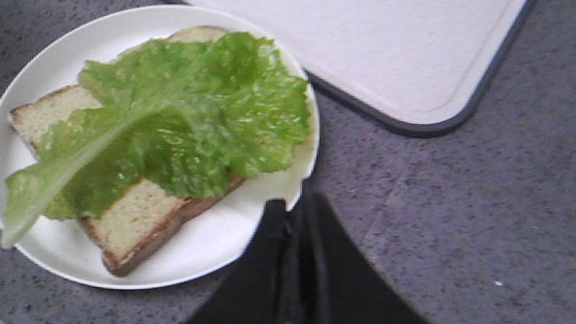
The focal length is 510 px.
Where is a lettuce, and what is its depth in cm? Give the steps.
Position in the image: (191, 114)
Edge pixels: (39, 153), (305, 89)
Size in the image = √((305 - 39)² + (153 - 89)²) = 274 px
Actual size ≈ 14.0 cm
Depth = focal length × actual size / size in the image = 510 × 14.0 / 274 = 26.1 cm
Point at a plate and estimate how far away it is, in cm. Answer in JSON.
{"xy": [214, 238], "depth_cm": 27.0}
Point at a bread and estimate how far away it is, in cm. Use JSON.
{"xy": [141, 222], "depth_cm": 25.3}
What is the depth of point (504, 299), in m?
0.269
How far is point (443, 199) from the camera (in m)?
0.300
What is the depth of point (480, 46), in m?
0.364
